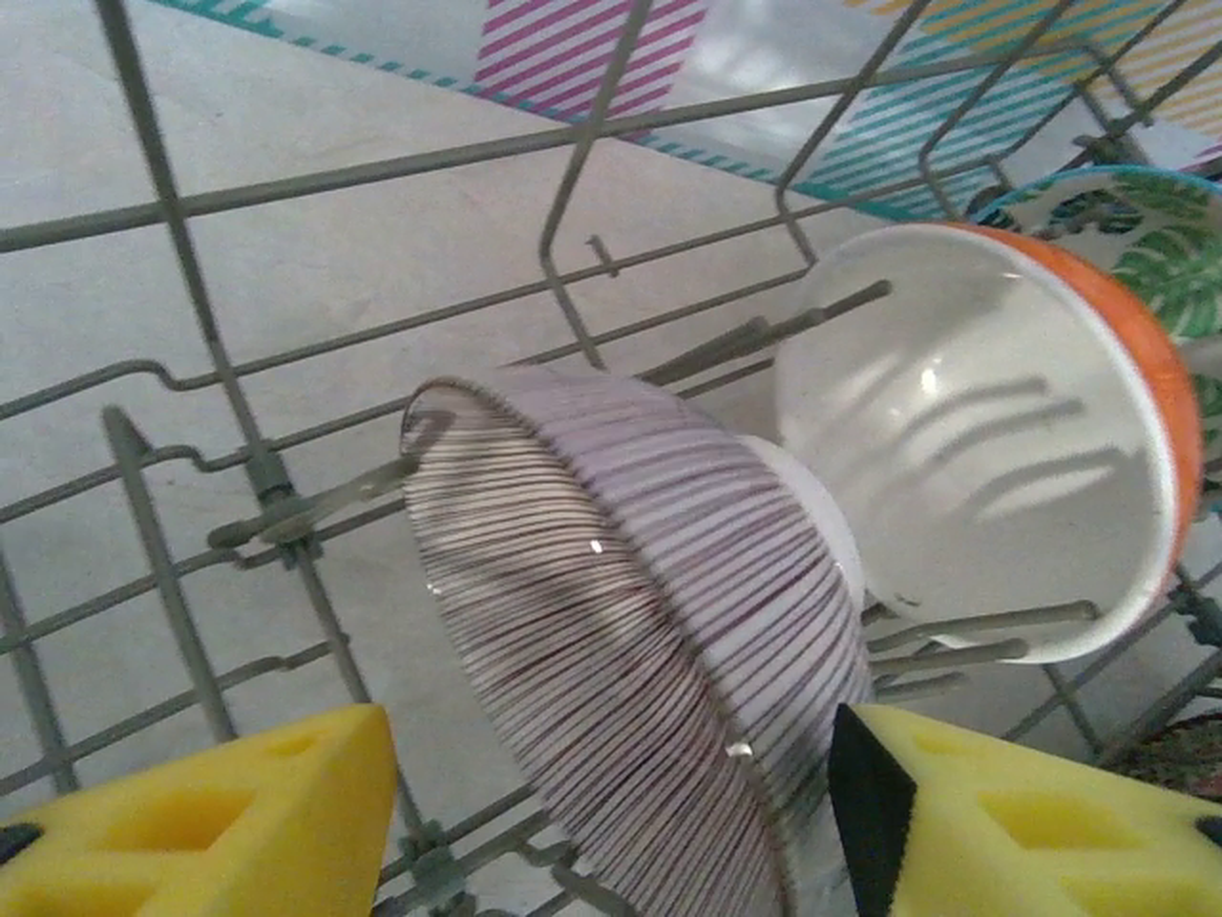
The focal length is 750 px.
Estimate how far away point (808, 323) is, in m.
0.205
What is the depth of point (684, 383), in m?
0.302
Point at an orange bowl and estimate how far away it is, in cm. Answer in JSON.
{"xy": [972, 421], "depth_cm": 22.3}
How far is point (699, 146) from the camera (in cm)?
37.4
